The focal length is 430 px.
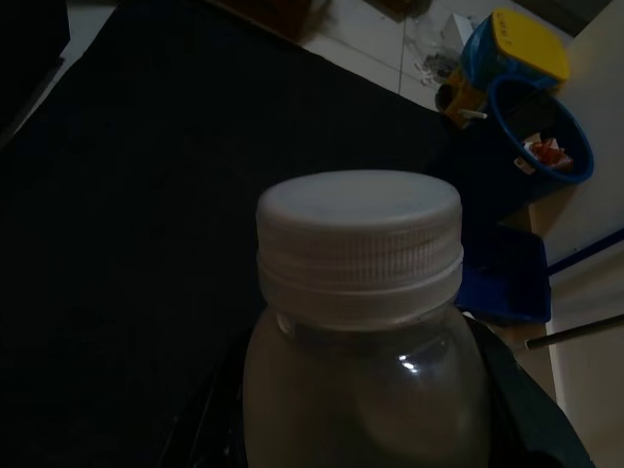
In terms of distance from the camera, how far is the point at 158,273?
1.337ft

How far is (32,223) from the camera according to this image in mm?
385

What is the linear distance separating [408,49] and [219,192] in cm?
54.4

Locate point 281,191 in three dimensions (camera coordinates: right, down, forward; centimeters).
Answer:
(-0.5, -0.7, 7.1)

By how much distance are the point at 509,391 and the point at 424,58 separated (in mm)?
849

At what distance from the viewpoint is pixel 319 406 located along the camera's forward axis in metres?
0.065

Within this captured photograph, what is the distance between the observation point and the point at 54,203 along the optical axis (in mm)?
401

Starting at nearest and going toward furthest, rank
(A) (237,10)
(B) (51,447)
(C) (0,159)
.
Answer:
(B) (51,447), (C) (0,159), (A) (237,10)

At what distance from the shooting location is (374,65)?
0.767 m

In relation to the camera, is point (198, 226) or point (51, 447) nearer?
point (51, 447)

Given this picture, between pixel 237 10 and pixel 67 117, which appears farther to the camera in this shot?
pixel 237 10

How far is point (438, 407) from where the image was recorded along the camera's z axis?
0.066 metres

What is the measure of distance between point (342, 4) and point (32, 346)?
2.483 feet

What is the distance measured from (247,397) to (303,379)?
0.014 metres

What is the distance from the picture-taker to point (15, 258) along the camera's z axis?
1.204 ft

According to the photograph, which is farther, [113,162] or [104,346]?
[113,162]

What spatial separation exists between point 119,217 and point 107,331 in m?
0.114

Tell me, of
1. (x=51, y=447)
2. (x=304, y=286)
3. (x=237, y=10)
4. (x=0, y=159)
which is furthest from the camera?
(x=237, y=10)

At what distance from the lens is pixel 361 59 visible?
76.1 centimetres

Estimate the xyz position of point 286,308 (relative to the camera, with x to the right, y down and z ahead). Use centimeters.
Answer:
(-0.4, 1.2, 6.6)

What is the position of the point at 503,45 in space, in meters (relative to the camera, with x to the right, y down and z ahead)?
(0.297, -0.292, 0.645)

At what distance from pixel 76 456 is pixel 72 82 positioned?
1.240 ft

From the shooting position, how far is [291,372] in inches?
2.66
